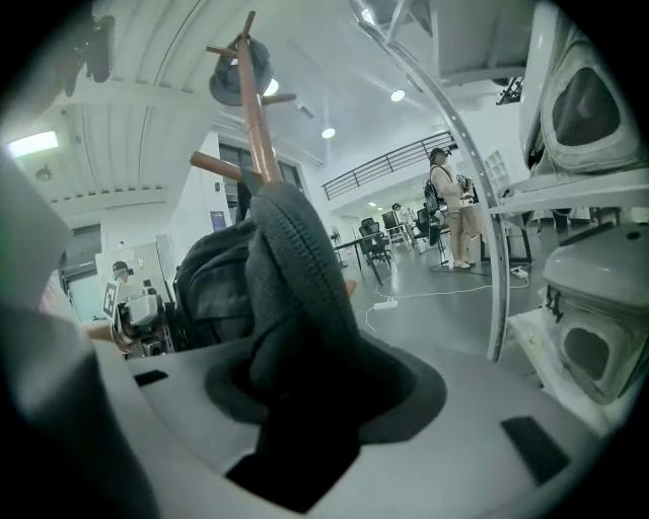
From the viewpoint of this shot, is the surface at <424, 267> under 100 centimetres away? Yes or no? No.
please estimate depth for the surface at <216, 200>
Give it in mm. 2741 millimetres.
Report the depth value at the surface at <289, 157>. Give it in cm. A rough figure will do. 498 centimetres.
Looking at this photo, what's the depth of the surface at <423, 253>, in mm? 2993 millimetres.
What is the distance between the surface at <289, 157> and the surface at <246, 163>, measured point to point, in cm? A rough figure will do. 175 centimetres.
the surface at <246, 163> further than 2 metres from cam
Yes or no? Yes.
